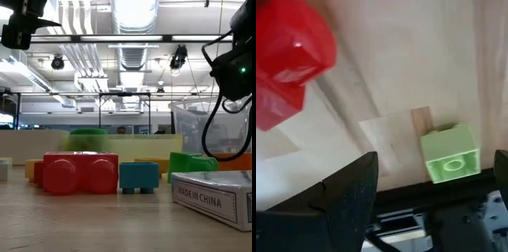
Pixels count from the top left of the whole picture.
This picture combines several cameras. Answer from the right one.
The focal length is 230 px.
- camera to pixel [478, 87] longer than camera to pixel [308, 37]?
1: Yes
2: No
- 1
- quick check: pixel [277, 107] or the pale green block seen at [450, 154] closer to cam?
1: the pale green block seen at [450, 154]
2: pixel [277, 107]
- 2
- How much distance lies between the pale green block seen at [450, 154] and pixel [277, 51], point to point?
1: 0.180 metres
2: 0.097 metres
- 2
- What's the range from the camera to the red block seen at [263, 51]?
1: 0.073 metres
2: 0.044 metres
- 1
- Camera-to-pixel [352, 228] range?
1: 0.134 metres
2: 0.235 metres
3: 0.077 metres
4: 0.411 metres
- 3
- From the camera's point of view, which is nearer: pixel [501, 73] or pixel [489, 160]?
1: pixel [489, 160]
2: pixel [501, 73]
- 2
